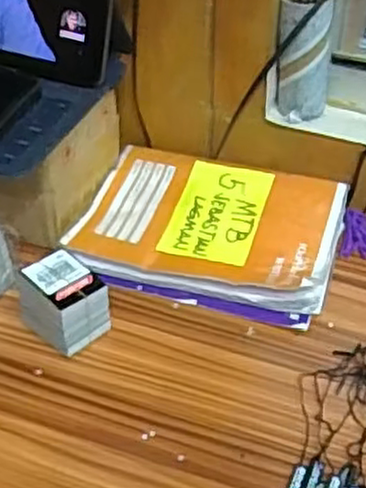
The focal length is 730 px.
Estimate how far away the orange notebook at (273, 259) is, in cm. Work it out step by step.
Opposite edges: (60, 240), (328, 287)
Actual span ≈ 22.4 cm
Span in pixels = √((328 − 60)² + (287 − 240)²) = 272 px
Distance = focal length × actual span ÷ span in pixels = 730 × 22.4 ÷ 272 = 60.1 cm
